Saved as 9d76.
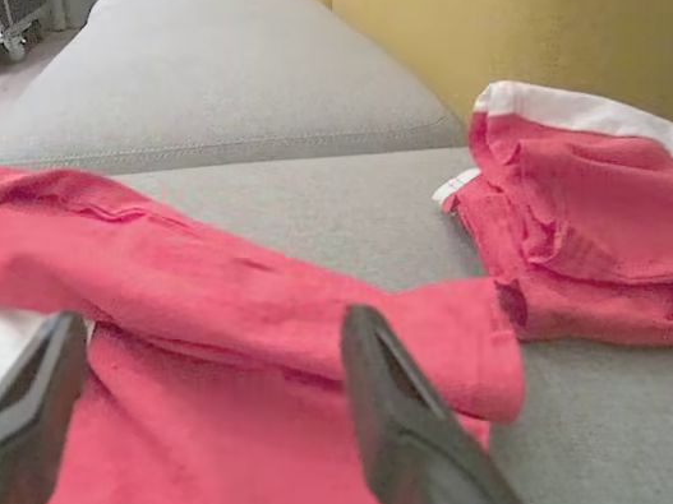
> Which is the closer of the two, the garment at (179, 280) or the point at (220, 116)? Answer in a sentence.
Of the garment at (179, 280) and the point at (220, 116), nearest the camera position is the garment at (179, 280).
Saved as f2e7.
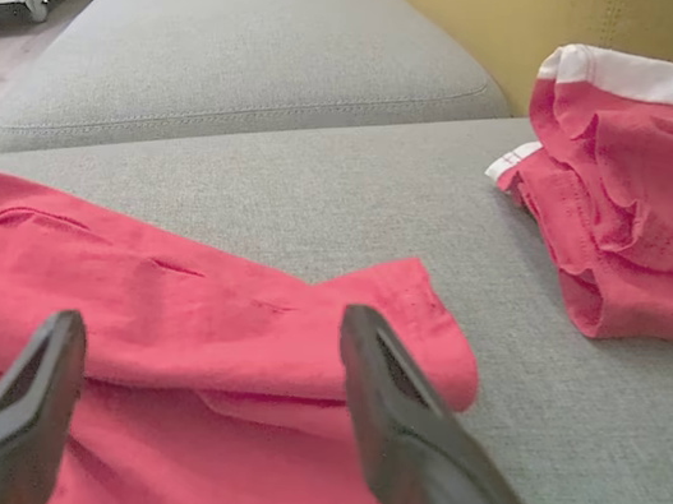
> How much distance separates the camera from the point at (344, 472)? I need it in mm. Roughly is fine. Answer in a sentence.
Along the camera's viewing axis, the point at (344, 472) is 190 millimetres out.
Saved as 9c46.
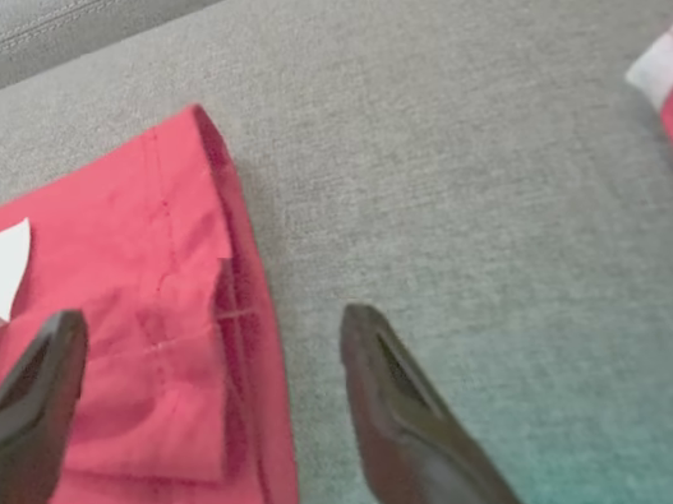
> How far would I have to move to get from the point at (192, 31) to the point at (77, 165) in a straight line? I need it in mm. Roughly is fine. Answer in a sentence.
The Euclidean distance from the point at (192, 31) to the point at (77, 165) measures 91 millimetres.
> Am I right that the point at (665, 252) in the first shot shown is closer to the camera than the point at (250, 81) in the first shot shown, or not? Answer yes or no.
Yes
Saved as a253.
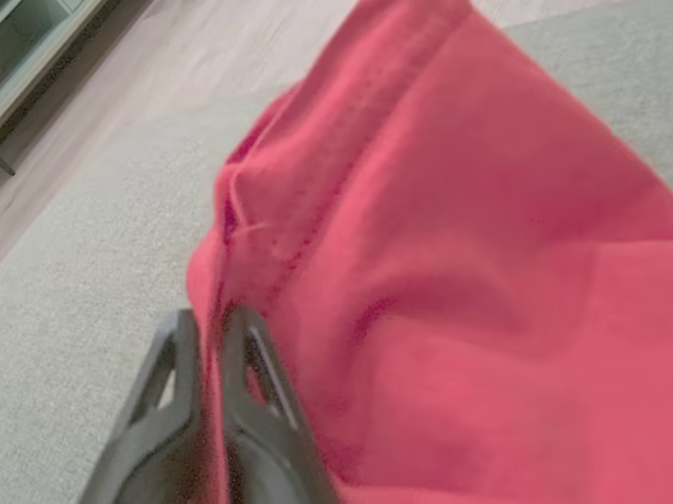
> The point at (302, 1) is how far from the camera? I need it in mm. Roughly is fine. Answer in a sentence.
Measured from the camera, the point at (302, 1) is 1432 millimetres away.
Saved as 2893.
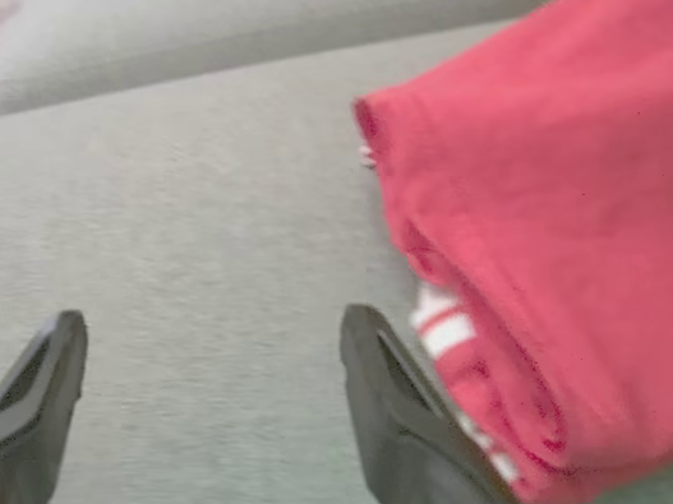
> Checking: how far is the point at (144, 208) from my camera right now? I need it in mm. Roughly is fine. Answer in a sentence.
The point at (144, 208) has a depth from the camera of 270 millimetres.
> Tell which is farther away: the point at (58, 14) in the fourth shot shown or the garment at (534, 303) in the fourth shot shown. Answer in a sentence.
Between the point at (58, 14) in the fourth shot shown and the garment at (534, 303) in the fourth shot shown, the object deeper in the scene is the point at (58, 14) in the fourth shot shown.
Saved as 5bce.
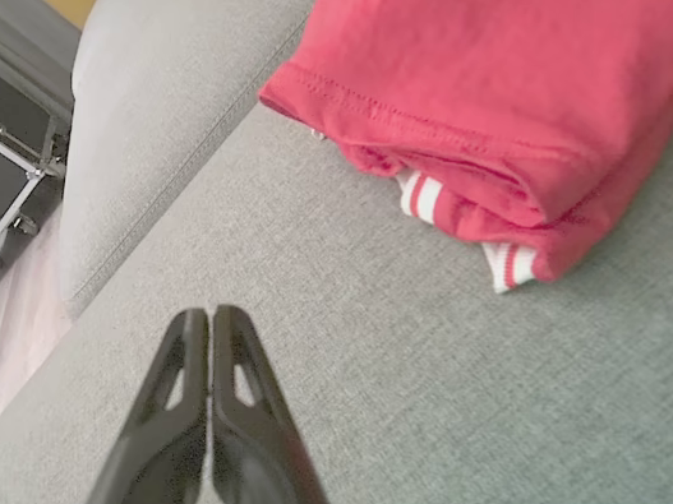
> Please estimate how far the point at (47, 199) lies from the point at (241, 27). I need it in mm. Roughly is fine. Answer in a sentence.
The 3D distance between the point at (47, 199) and the point at (241, 27) comes to 2434 millimetres.
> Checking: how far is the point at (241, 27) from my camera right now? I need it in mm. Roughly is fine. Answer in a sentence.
From where the picture was taken, the point at (241, 27) is about 620 millimetres away.
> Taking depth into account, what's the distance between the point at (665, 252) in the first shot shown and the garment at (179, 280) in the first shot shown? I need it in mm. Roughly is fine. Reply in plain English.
Straight-line distance, the point at (665, 252) in the first shot shown to the garment at (179, 280) in the first shot shown: 202 millimetres.
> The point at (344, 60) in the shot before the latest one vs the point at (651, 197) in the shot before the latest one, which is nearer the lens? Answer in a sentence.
Of the point at (344, 60) in the shot before the latest one and the point at (651, 197) in the shot before the latest one, the camera is closer to the point at (651, 197) in the shot before the latest one.
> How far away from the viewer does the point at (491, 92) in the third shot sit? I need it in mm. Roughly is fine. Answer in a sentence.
Measured from the camera, the point at (491, 92) in the third shot is 166 millimetres away.
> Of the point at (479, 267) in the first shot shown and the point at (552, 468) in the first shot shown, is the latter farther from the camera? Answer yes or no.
No
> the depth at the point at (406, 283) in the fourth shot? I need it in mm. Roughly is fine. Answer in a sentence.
The distance between the lens and the point at (406, 283) in the fourth shot is 112 millimetres.
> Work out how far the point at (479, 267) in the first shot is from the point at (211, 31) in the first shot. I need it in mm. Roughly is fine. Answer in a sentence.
The distance from the point at (479, 267) in the first shot to the point at (211, 31) in the first shot is 780 millimetres.
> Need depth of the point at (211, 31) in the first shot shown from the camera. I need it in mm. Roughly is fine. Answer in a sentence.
The distance between the camera and the point at (211, 31) in the first shot shown comes out to 975 millimetres.
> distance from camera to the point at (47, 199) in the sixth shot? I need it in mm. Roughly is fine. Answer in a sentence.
Judging by eye, the point at (47, 199) in the sixth shot is 2723 millimetres from the camera.
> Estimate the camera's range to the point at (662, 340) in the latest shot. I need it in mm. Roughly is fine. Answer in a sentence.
Looking through the camera, the point at (662, 340) in the latest shot is about 155 millimetres away.
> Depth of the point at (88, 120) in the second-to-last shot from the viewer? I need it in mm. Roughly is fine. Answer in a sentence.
The distance between the lens and the point at (88, 120) in the second-to-last shot is 359 millimetres.
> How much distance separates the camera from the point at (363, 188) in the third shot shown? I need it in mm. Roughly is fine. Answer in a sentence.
Seen from the camera, the point at (363, 188) in the third shot shown lies at a depth of 153 millimetres.
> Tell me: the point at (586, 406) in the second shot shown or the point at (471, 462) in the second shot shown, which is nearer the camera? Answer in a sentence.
Looking at the point at (586, 406) in the second shot shown and the point at (471, 462) in the second shot shown, the camera sits closer to the point at (471, 462) in the second shot shown.
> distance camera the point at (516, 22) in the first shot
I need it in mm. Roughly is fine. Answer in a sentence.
The scene depth at the point at (516, 22) in the first shot is 652 millimetres.
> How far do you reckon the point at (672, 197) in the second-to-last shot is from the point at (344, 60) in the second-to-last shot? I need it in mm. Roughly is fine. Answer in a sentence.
The estimated distance from the point at (344, 60) in the second-to-last shot to the point at (672, 197) in the second-to-last shot is 236 millimetres.
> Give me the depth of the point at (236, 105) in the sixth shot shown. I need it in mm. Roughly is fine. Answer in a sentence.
The z-distance from the camera to the point at (236, 105) in the sixth shot shown is 592 millimetres.
